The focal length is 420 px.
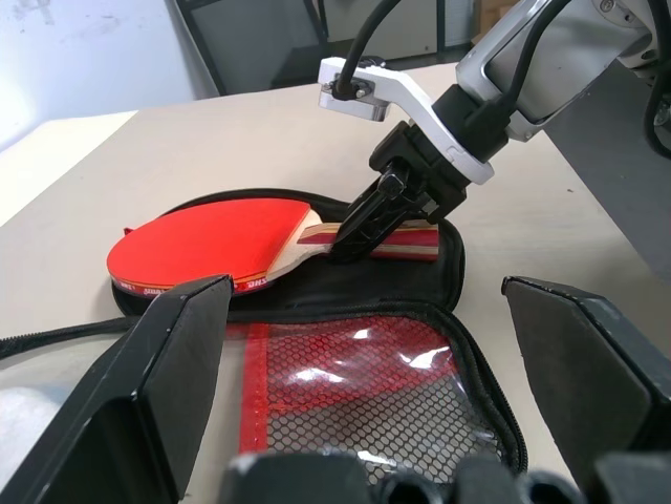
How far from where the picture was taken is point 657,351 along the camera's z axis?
64mm

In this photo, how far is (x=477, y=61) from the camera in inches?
8.24

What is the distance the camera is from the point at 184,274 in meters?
0.274

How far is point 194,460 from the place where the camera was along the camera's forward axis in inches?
2.92

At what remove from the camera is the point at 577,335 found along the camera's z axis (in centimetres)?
7.3

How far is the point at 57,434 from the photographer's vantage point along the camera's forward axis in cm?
5.5

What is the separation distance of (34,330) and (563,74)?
0.394 meters

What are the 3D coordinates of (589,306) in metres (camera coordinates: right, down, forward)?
(0.045, 0.009, 0.073)

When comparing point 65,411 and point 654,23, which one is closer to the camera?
point 65,411

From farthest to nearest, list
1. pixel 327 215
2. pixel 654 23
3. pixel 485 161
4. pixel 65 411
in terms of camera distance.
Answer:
1. pixel 327 215
2. pixel 485 161
3. pixel 654 23
4. pixel 65 411

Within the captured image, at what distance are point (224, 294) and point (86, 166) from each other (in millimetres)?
594

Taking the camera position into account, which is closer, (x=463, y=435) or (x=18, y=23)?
(x=463, y=435)

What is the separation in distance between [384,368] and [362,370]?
0.012 meters

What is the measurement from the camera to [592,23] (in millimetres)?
187

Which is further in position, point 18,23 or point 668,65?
point 18,23

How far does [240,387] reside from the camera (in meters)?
0.237

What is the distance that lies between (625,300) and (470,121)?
14.3cm

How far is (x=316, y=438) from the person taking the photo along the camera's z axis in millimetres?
203

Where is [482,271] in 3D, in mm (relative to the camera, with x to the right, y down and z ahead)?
(100, 11, 280)

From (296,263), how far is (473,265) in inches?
4.84

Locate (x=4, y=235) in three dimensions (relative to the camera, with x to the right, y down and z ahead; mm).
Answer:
(-371, -22, 454)

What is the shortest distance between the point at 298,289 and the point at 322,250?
3.2 cm

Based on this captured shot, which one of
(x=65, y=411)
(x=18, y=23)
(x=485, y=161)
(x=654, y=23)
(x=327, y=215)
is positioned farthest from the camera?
(x=18, y=23)
